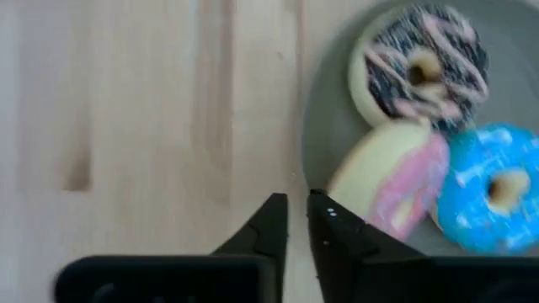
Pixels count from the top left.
If a cursor that belongs on the blue sprinkled donut near (x=485, y=215) sat on the pink donut near (x=386, y=183) instead, which way would it be off, right or left?
(1) right
(2) left
Answer: (2) left
If an object at the centre and the blue sprinkled donut near (x=485, y=215) were listed from right to left, would the blue sprinkled donut near (x=485, y=215) be listed before or after the centre object?
(1) after
(2) before
Answer: (2) before
If you push the pink donut near (x=386, y=183) sideways from its right side, as seen from the camera, does it move away from the gripper or toward the gripper?
(1) away from the gripper
(2) toward the gripper
Answer: (2) toward the gripper
If the left half of the photo were blacked out, could you still see the part of the grey-green plate near (x=504, y=18)?
(1) no
(2) yes
Answer: (2) yes
